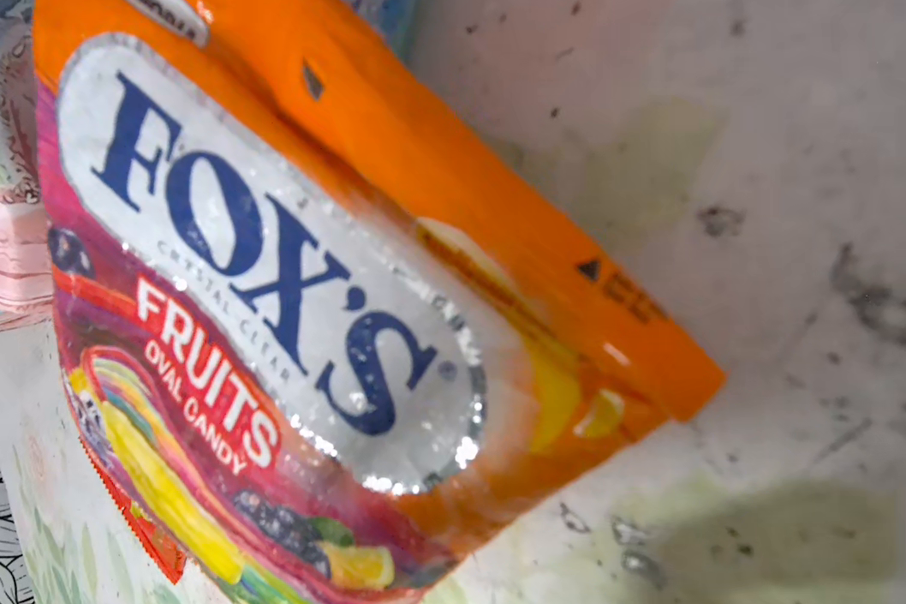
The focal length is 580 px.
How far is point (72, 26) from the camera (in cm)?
10.1
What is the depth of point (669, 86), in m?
0.081
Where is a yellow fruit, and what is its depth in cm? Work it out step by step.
Position in the image: (363, 565)
Edge pixels: (330, 565), (394, 570)
Apparent size = sqrt((394 - 330)^2 + (570 - 565)^2) = 64 px
True size ≈ 1.2 cm
Depth = focal length * true size / apparent size = 580 * 1.2 / 64 = 10.9 cm
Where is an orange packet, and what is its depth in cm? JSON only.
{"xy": [358, 351], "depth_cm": 8.5}
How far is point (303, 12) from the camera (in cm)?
8.0
